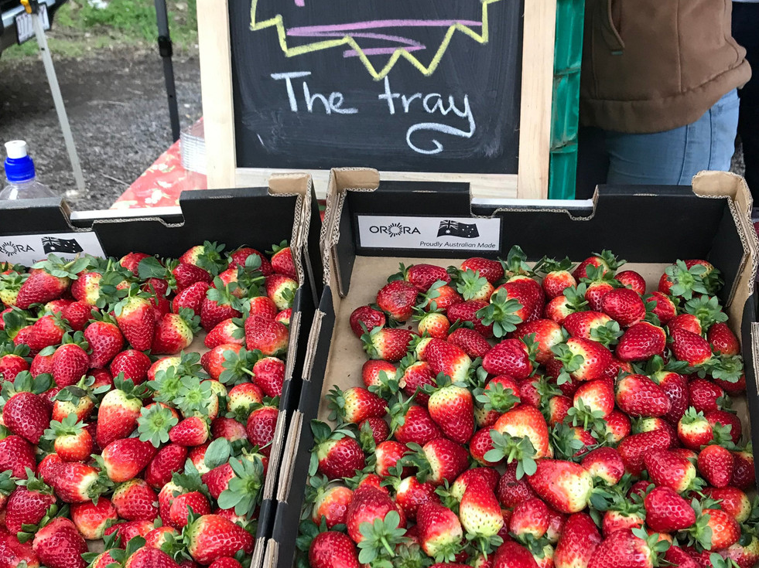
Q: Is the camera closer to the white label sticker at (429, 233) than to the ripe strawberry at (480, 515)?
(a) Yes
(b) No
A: (b)
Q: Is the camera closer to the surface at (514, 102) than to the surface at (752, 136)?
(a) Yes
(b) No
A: (a)
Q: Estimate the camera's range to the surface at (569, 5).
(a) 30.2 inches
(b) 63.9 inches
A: (a)
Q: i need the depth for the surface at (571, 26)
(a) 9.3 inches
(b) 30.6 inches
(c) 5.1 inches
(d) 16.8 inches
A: (b)
